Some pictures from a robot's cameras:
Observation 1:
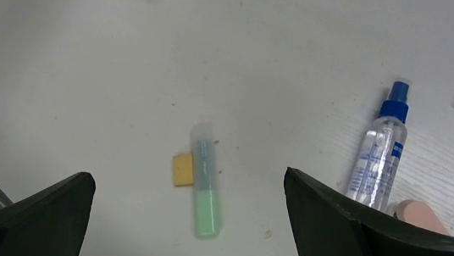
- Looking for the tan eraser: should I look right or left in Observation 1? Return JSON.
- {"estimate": "right"}
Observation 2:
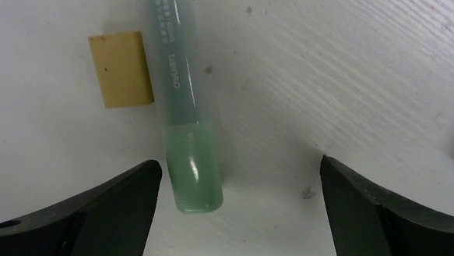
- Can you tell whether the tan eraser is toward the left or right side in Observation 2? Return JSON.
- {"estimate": "left"}
